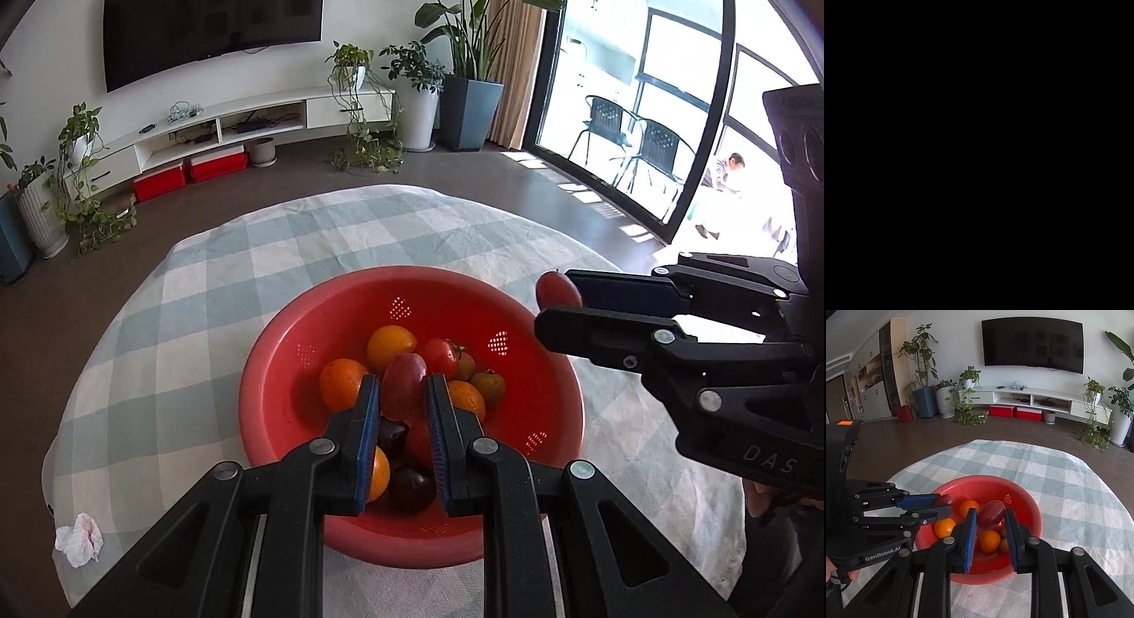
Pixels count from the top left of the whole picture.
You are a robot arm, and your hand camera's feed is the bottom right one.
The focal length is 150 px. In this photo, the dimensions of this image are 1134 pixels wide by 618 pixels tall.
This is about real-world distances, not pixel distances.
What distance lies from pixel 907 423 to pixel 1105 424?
306.9 cm

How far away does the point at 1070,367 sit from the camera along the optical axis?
4.437 feet

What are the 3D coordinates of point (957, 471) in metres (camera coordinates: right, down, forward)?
(-0.059, 0.020, 0.398)

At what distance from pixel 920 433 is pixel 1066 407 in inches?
79.13

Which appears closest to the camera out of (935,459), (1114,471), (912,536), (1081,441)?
(912,536)

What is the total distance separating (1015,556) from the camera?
0.069 metres

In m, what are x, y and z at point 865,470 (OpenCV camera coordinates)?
(-1.396, 0.042, 1.436)

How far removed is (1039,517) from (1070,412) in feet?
5.720

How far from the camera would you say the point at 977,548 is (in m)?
0.222

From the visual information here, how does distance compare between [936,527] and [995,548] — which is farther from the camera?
[936,527]

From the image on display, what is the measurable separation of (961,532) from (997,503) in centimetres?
4.4

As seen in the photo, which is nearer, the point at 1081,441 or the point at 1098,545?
the point at 1098,545

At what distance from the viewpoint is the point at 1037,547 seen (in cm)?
6.8

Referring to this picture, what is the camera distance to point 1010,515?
105 millimetres

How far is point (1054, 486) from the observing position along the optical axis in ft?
1.047

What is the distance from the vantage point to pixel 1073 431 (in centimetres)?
160.6

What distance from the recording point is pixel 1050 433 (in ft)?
5.192

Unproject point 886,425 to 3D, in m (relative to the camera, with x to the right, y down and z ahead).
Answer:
(-2.019, -0.860, 2.696)

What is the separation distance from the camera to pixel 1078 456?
120.7 centimetres

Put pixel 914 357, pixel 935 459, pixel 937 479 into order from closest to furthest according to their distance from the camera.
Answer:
pixel 937 479 → pixel 935 459 → pixel 914 357

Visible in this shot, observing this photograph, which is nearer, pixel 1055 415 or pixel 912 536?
pixel 912 536

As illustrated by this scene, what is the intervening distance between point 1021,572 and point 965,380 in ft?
7.296

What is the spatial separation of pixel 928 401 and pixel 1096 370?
2532 millimetres
